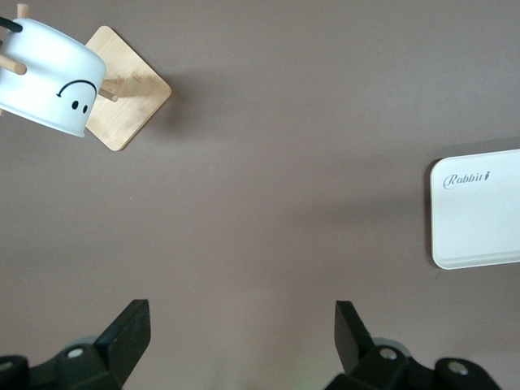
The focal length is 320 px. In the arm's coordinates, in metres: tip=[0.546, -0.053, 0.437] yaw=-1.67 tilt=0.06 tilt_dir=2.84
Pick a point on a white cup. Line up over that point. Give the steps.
White cup: pixel (57, 91)
Spot straight below the gripper: (260, 196)
Gap right in the picture ≈ -0.187 m
Gap up in the picture ≈ 0.147 m
Picture right, in the arm's axes = (cos(yaw), sin(yaw)) = (cos(-1.67), sin(-1.67)) = (-0.099, -0.995)
Picture up, in the arm's axes = (-sin(yaw), cos(yaw)) = (0.995, -0.099)
Move = gap right × picture right + gap up × picture up = -0.187 × (-0.099, -0.995) + 0.147 × (0.995, -0.099) = (0.165, 0.172) m
Target = tip + move = (0.546, -0.053) + (0.165, 0.172) = (0.711, 0.119) m
Distance to move = √(0.165² + 0.172²) = 0.238 m
Lined up before the move (within 0.02 m)? 0.238 ≥ 0.02, so no
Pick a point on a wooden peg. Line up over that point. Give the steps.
Wooden peg: pixel (15, 67)
Spot straight below the gripper: (260, 196)
Gap right in the picture ≈ -0.183 m
Gap up in the picture ≈ 0.156 m
Picture right, in the arm's axes = (cos(yaw), sin(yaw)) = (cos(-1.67), sin(-1.67)) = (-0.099, -0.995)
Picture up, in the arm's axes = (-sin(yaw), cos(yaw)) = (0.995, -0.099)
Move = gap right × picture right + gap up × picture up = -0.183 × (-0.099, -0.995) + 0.156 × (0.995, -0.099) = (0.173, 0.167) m
Target = tip + move = (0.546, -0.053) + (0.173, 0.167) = (0.719, 0.114) m
Distance to move = √(0.173² + 0.167²) = 0.240 m
Lined up before the move (within 0.02 m)? 0.240 ≥ 0.02, so no
